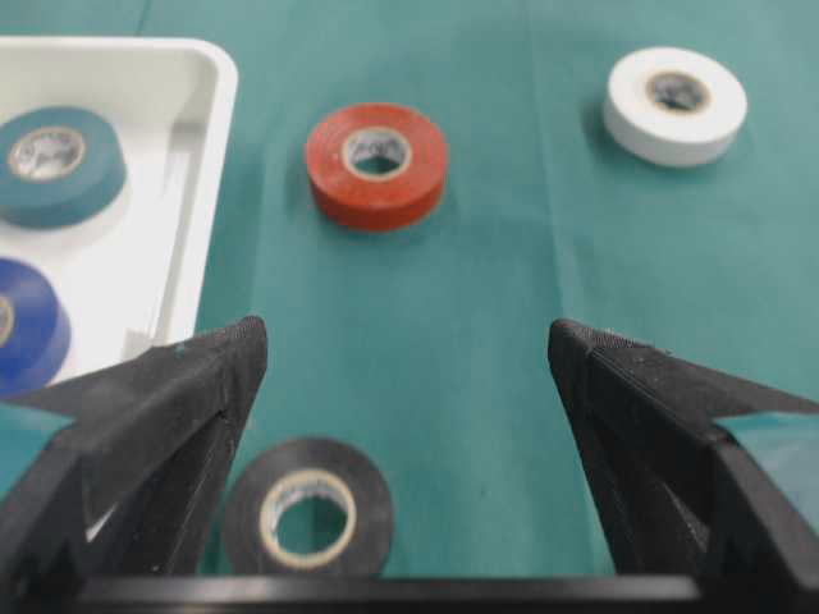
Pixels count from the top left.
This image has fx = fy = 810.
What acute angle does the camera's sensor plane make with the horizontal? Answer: approx. 33°
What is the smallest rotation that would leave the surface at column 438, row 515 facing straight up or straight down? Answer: approx. 0°
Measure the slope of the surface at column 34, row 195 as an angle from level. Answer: approx. 2°
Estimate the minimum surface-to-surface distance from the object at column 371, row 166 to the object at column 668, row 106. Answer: approx. 9.5 cm
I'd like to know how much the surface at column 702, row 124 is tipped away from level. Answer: approx. 2°
